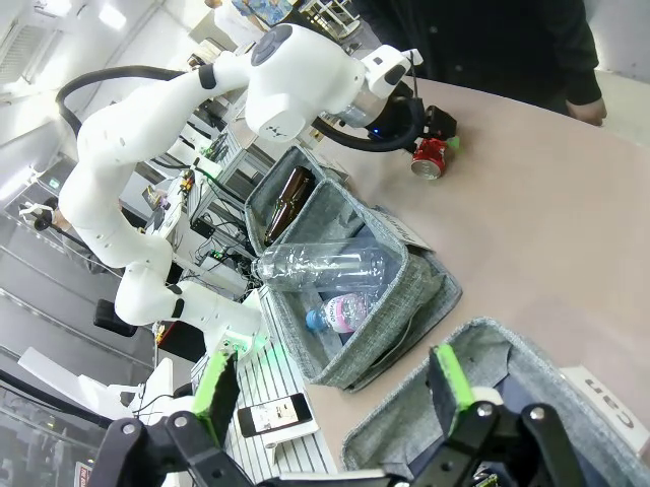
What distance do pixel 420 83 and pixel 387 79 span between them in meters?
0.394

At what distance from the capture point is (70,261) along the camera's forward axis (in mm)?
3913

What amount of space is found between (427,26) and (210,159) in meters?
2.039

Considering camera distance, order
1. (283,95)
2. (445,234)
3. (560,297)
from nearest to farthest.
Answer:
(560,297)
(283,95)
(445,234)

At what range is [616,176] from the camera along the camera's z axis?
1.128 ft

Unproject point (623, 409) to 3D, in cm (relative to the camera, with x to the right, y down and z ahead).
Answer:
(27.2, 14.4, 23.1)

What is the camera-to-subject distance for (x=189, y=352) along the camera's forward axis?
2.477 m

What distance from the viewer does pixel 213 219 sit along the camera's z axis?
7.932 ft

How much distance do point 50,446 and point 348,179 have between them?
10.019 feet

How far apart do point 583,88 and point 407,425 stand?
0.675m

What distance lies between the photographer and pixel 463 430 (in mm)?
88

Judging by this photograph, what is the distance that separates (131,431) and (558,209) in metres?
0.479

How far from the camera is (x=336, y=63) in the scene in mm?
411

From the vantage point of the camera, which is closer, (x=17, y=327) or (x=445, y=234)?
(x=445, y=234)

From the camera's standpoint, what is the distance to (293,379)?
2.681ft

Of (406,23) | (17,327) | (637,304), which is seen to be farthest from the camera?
(17,327)

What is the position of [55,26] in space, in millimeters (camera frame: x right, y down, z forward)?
(-2518, -2101, 2244)

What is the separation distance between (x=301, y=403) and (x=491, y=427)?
700 mm

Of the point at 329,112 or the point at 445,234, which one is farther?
the point at 445,234

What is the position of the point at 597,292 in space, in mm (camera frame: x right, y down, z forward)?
(293, 44, 315)

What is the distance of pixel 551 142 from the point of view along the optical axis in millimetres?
442

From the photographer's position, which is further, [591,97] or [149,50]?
[149,50]

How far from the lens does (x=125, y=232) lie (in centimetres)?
73.6
